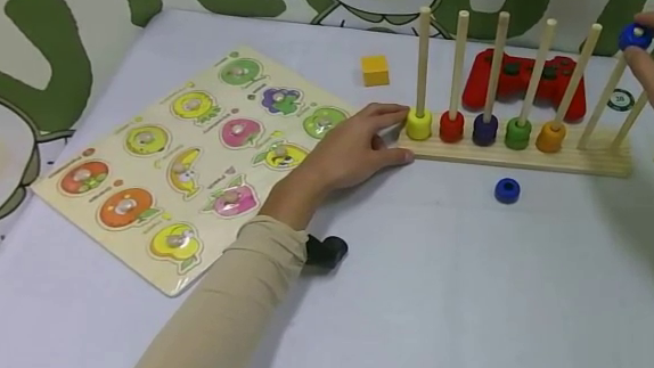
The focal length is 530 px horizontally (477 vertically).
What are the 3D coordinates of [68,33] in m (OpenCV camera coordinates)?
(-0.282, -0.190, 0.680)

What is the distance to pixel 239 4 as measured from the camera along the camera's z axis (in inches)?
29.79

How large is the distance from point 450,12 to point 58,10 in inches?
17.39

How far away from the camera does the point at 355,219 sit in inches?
22.71

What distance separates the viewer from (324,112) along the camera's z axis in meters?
0.659

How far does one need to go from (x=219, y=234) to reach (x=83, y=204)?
15.2 centimetres

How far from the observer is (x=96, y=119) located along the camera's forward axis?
0.695 metres

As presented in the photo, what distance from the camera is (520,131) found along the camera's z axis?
0.556 m

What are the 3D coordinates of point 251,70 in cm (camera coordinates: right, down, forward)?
(-9.2, -16.1, 70.7)

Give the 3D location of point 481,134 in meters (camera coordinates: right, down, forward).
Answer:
(0.175, -0.063, 0.585)

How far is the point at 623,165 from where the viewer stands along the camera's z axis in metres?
0.553

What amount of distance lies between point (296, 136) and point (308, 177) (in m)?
0.137

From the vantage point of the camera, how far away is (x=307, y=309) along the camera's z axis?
0.538m

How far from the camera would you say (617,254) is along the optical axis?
51.6 cm

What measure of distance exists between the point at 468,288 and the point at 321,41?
1.383ft

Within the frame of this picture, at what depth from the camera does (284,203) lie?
19.90 inches
